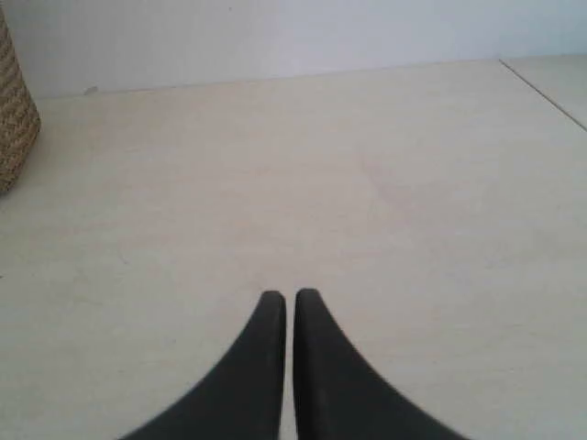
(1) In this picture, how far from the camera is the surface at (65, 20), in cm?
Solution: 59.8
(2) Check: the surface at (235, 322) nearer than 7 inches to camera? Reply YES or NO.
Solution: NO.
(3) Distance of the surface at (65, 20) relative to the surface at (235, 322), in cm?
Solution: 50.1
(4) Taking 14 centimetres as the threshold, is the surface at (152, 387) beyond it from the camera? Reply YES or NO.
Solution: YES.
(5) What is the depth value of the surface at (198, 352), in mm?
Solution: 295
